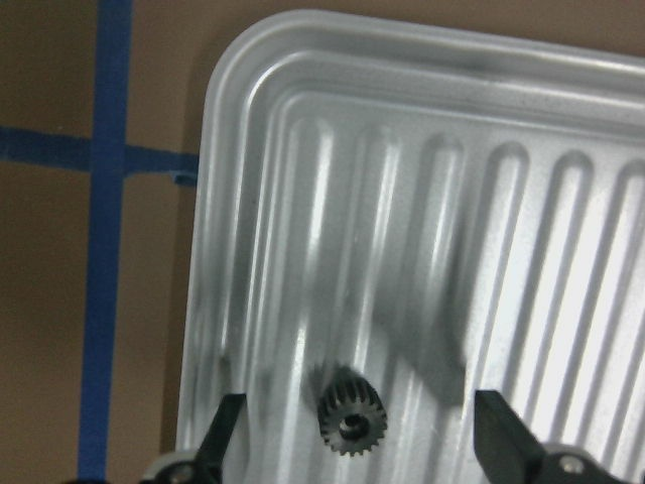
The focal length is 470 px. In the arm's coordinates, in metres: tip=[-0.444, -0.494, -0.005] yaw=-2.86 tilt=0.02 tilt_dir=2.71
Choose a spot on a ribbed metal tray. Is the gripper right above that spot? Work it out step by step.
Ribbed metal tray: pixel (302, 31)
Spot straight below the gripper: (359, 410)
Offset right in the image ≈ -0.016 m
Offset up in the image ≈ 0.118 m
Image right, in the arm's axes = (cos(yaw), sin(yaw)) = (cos(-2.86), sin(-2.86)) = (-0.961, -0.278)
Image up, in the arm's axes = (-sin(yaw), cos(yaw)) = (0.278, -0.961)
Move = offset right · image right + offset up · image up = -0.016 · (-0.961, -0.278) + 0.118 · (0.278, -0.961) = (0.048, -0.109) m
Goal = tip + move = (-0.444, -0.494) + (0.048, -0.109) = (-0.396, -0.603) m
Distance to move = √(0.048² + (-0.109)²) = 0.119 m
Lined up (within 0.02 m)? 0.119 ≥ 0.02, so no
